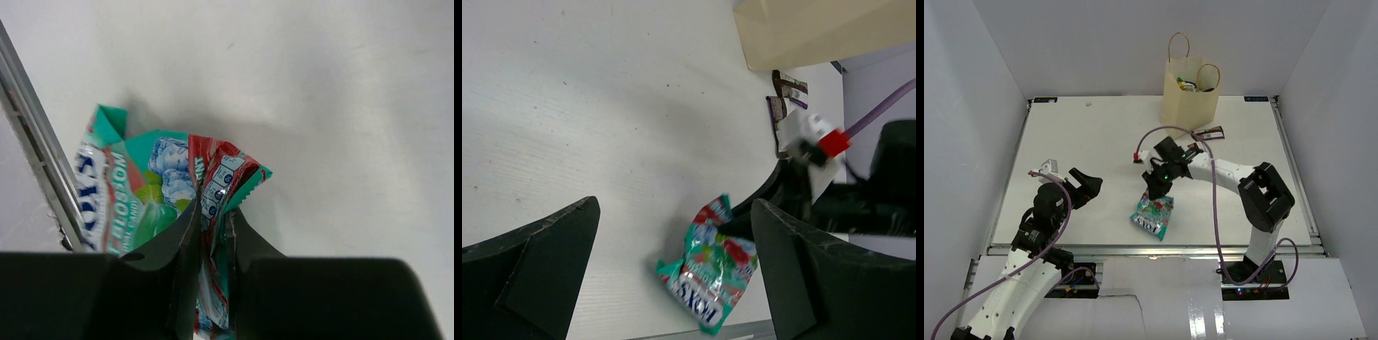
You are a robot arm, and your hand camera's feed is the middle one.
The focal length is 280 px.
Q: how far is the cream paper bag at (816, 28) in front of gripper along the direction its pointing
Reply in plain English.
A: The approach depth from the fingertips to the cream paper bag at (816, 28) is about 36.2 cm.
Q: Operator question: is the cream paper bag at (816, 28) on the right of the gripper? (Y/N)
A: Y
